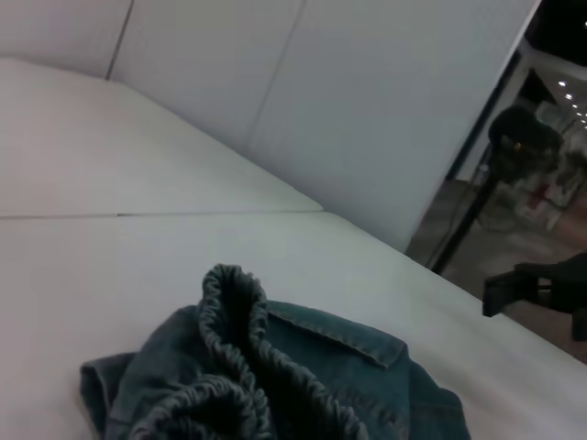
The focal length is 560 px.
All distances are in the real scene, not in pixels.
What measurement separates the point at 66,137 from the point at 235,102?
1.397 ft

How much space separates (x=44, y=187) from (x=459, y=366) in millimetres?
463

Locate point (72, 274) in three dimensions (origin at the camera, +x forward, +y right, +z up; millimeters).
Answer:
(442, -168, -41)

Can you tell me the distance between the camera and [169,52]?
1.173 metres

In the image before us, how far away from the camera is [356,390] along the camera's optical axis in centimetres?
40.8

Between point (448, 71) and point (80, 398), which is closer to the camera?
point (80, 398)

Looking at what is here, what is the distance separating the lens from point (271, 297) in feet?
1.804

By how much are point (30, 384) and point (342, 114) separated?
2.553ft

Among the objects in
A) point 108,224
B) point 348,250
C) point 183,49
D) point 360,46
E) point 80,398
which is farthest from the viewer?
point 183,49

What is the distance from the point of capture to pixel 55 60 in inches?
43.55

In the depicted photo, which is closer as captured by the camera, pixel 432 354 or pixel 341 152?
pixel 432 354

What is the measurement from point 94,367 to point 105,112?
71.3cm

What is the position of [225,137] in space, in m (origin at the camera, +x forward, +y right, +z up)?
(1.129, -0.126, 0.172)

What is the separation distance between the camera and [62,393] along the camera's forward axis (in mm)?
322

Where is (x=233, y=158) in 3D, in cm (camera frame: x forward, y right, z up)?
(104.2, -10.1, 12.1)

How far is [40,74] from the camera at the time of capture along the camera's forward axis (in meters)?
1.016

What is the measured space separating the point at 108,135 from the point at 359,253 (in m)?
0.413

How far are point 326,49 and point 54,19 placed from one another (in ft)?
1.681

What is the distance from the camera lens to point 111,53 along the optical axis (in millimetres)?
1201

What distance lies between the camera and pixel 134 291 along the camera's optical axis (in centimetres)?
45.6

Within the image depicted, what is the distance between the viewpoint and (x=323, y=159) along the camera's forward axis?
1025mm

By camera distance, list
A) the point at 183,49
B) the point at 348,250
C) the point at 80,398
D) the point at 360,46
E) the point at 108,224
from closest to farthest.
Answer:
the point at 80,398 → the point at 108,224 → the point at 348,250 → the point at 360,46 → the point at 183,49

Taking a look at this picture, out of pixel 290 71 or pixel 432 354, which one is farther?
pixel 290 71
